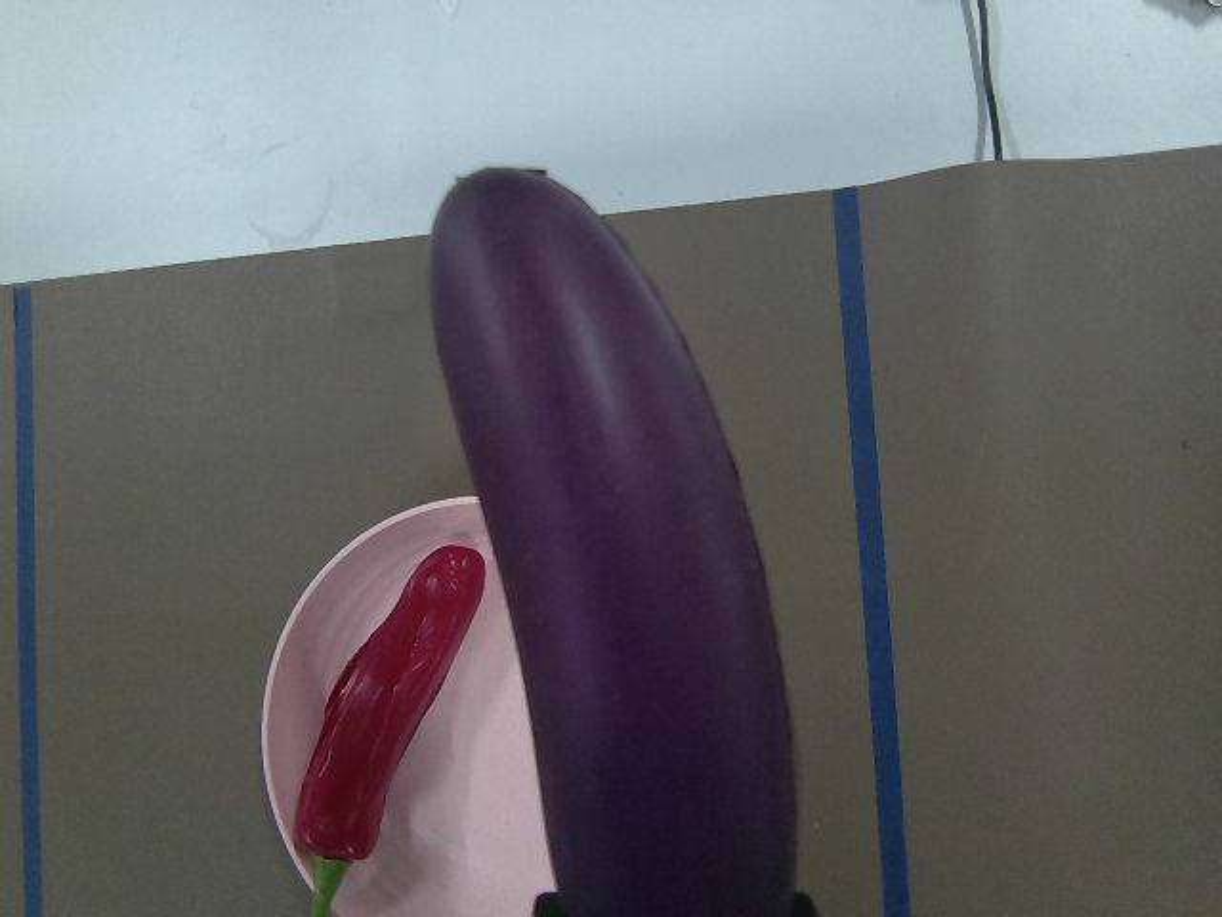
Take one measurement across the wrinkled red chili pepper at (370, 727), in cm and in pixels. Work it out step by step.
Real size ≈ 13.6 cm
Opposite edges: (315, 856), (449, 545)
Size in the image = √((449 − 315)² + (856 − 545)²) = 339 px
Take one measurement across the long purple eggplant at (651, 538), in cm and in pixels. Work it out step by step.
Real size ≈ 3.0 cm
Opposite edges: (501, 572), (747, 517)
Size in the image = √((747 − 501)² + (572 − 517)²) = 252 px
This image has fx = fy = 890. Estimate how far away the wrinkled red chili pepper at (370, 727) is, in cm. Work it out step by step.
Distance from the camera = focal length × real size / size in the image = 890 × 13.6 / 339 = 35.7 cm
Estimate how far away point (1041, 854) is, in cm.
34.7
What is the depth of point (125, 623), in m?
0.43
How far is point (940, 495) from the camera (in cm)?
36.0
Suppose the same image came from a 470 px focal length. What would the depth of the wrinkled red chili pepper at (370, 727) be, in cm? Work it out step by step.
Distance from the camera = focal length × real size / size in the image = 470 × 13.6 / 339 = 18.9 cm
